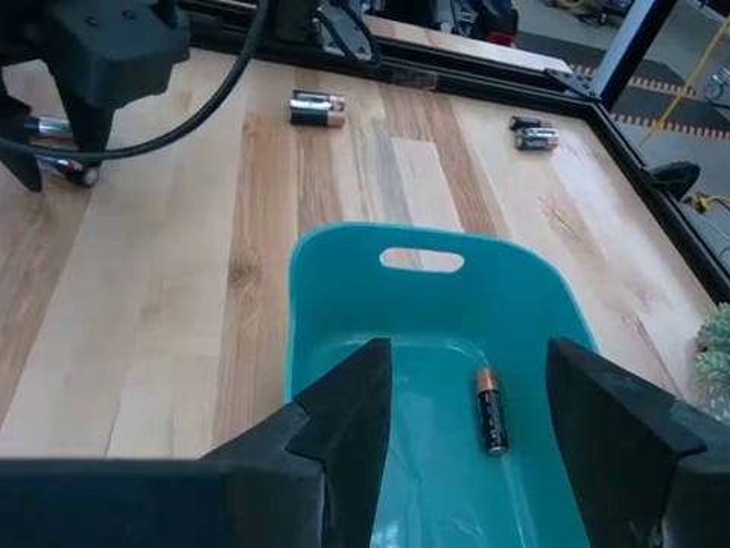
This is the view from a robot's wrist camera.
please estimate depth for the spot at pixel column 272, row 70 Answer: 501 mm
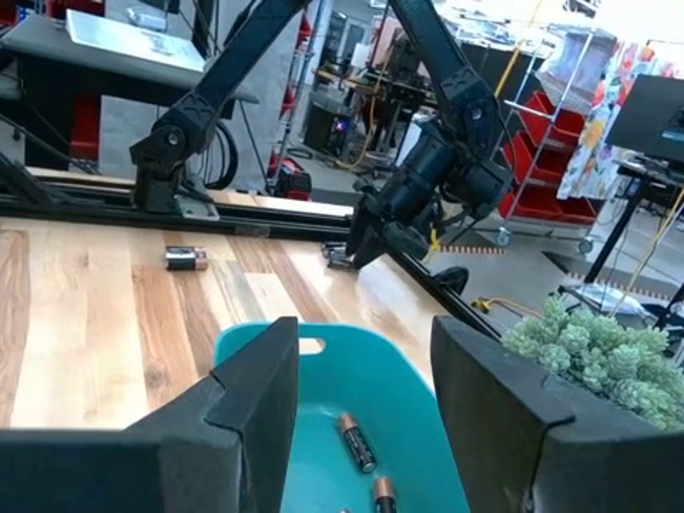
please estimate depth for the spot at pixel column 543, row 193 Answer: 3906 mm
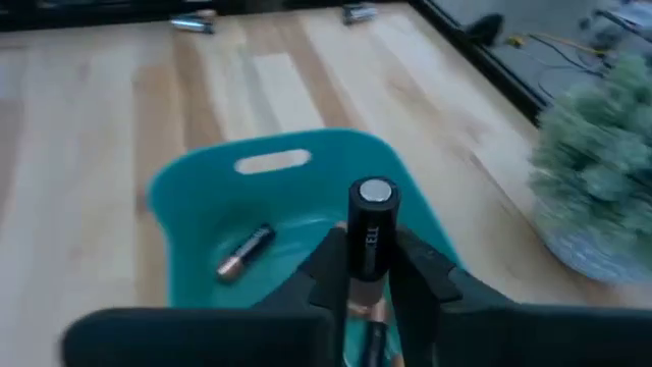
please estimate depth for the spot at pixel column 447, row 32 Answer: 462 mm
